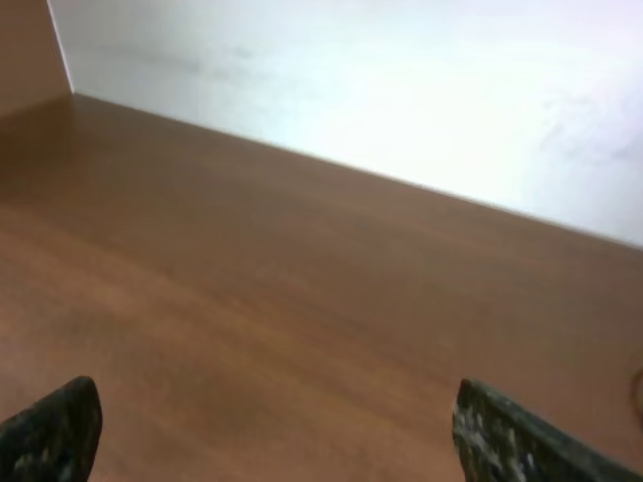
[request] Let me know the depth of the spot at (606, 352).
[A] 54.3 cm [B] 28.2 cm [C] 200.6 cm [D] 104.3 cm
[reply] [A]
[request] For the spot at (82, 297) and the spot at (367, 206), which is farther from the camera?
[A] the spot at (82, 297) [B] the spot at (367, 206)
[reply] [B]
[request] Please estimate how far the spot at (450, 75) lies from the spot at (252, 168).
[A] 22.4 cm [B] 13.3 cm [C] 7.9 cm [D] 37.6 cm
[reply] [D]
